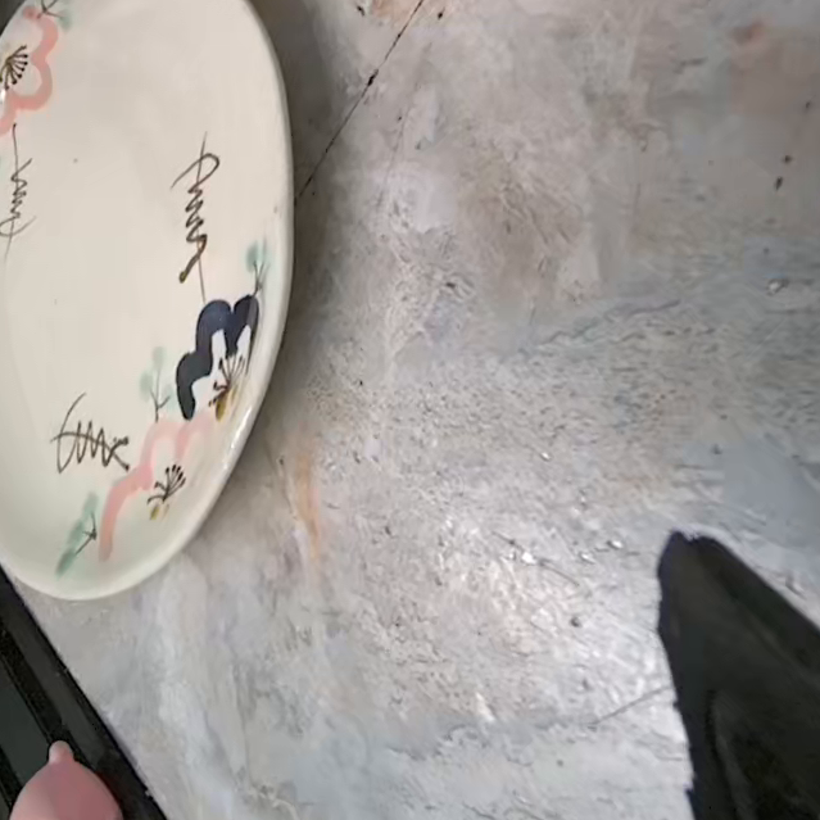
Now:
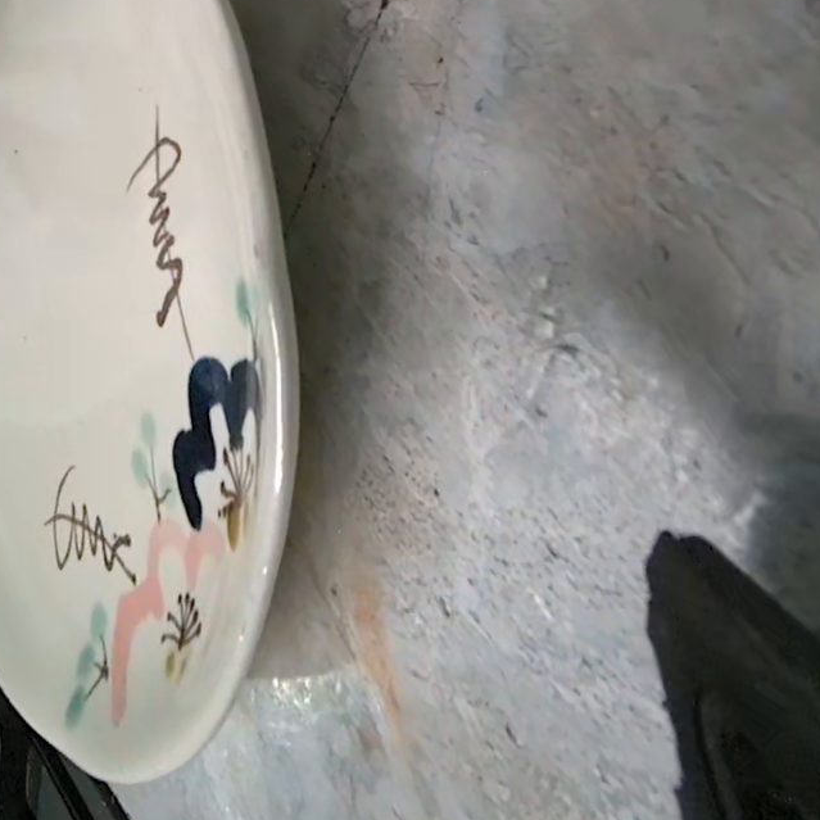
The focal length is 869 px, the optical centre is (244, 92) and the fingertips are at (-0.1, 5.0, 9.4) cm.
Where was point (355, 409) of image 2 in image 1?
[314, 335]
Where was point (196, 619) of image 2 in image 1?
[182, 476]
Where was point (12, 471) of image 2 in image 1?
[28, 401]
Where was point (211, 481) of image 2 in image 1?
[206, 383]
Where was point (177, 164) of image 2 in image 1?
[215, 170]
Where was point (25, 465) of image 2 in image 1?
[40, 395]
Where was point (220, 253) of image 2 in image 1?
[239, 228]
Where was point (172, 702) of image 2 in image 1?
[150, 535]
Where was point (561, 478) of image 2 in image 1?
[438, 362]
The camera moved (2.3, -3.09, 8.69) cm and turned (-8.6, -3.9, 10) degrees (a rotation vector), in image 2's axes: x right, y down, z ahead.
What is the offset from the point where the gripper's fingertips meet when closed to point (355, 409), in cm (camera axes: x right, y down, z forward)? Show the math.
Same point in image 1: (314, 335)
Lens distortion: small
Corrected for the turn = (314, 335) rotated by (8.6, 3.9, -10) degrees = (400, 181)
Shift in y = 181 − 409 = -228 px
Pixels from centre = 181 − 92 = 89 px
Depth = (focal length × move down − pixels from centre × move ahead) / shift = (869 × (-3.09) − 89 × 8.69) / (-228) = (-2685.21 − 773.41) / (-228) = -3458.62 / (-228) = 15.2 cm
Right of the camera ≈ 1.9 cm
Down from the camera ≈ 5.2 cm
From the fingertips = (right, down, depth) − fingertips = (1.9, 5.2, 15.2) − (-0.1, 5.0, 9.4) = (2.0, 0.2, 5.8) cm
If I closed now, would that point be between the fingertips? no
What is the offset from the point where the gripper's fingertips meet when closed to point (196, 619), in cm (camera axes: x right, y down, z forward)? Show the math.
Same point in image 1: (182, 476)
Lens distortion: small
Corrected for the turn = (182, 476) rotated by (8.6, 3.9, -10) degrees = (296, 329)
Shift in y = 329 − 619 = -290 px
Pixels from centre = 329 − 92 = 237 px
Depth = (focal length × move down − pixels from centre × move ahead) / shift = (869 × (-3.09) − 237 × 8.69) / (-290) = (-2685.21 − 2059.53) / (-290) = -4744.74 / (-290) = 16.4 cm
Right of the camera ≈ -0.9 cm
Down from the camera ≈ 9.3 cm
From the fingertips = (right, down, depth) − fingertips = (-0.9, 9.3, 16.4) − (-0.1, 5.0, 9.4) = (-0.8, 4.3, 7.0) cm
If I closed now, would that point be between the fingertips? no
